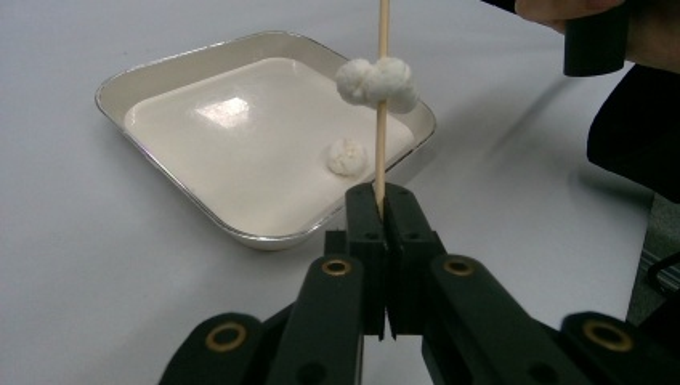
Question: For my lab report, what is the width of the white puff near x=348, y=158? Roughly is fine.
Answer: 21 mm.

